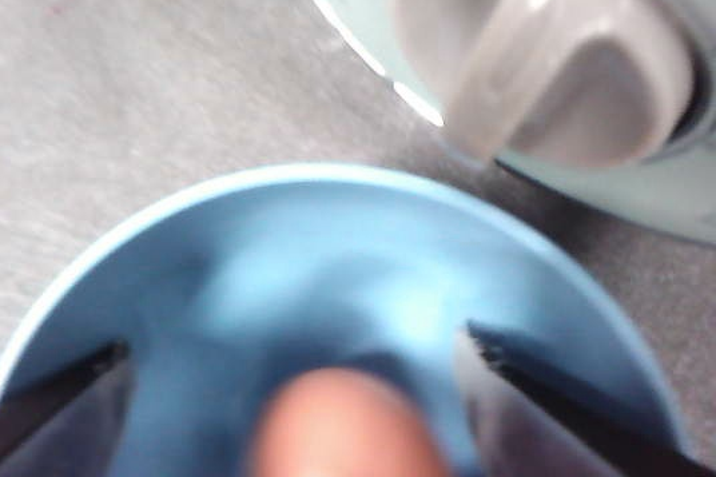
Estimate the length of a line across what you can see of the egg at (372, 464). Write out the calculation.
True size ≈ 3.8 cm
Opposite edges: (251, 464), (445, 464)
Size in pixels = 445 - 251 = 194 px
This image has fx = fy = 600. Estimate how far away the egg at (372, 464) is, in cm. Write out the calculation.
Distance = focal length · true size / size in pixels = 600 · 3.8 / 194 = 11.8 cm
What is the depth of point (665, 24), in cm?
6.2
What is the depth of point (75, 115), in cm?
17.7
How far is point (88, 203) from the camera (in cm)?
17.3
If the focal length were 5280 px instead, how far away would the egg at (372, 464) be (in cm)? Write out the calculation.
Distance = focal length · true size / size in pixels = 5280 · 3.8 / 194 = 103.4 cm
